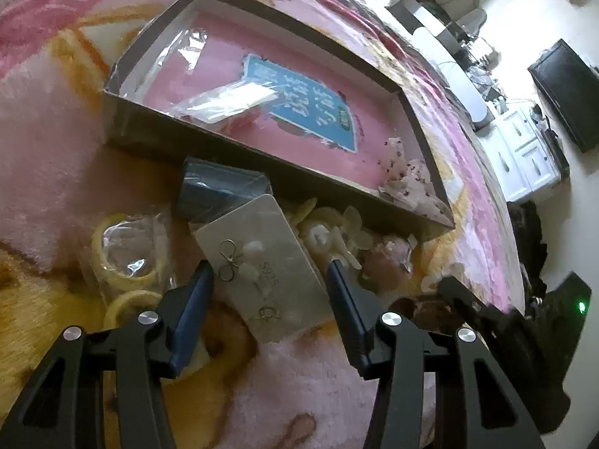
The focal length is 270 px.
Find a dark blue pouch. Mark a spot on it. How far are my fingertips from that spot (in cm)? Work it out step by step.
Where the fingertips would meet: pixel (267, 272), depth ≈ 13.1 cm
Dark blue pouch: pixel (222, 186), depth ≈ 12.2 cm
Forward = object depth - fingertip depth = 12.2 - 13.1 = -0.9 cm
Right of the fingertips ≈ -2.1 cm
Down from the fingertips ≈ -4.2 cm
Distance = sqrt(forward^2 + right^2 + down^2) = sqrt((-0.9)^2 + (-2.1)^2 + (-4.2)^2) = 4.8 cm
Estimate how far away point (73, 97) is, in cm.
13.2
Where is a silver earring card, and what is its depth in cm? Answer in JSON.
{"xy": [269, 269], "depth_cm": 11.1}
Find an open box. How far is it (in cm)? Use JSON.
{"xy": [147, 129], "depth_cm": 12.2}
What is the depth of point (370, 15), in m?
0.66
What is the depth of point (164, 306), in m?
0.08
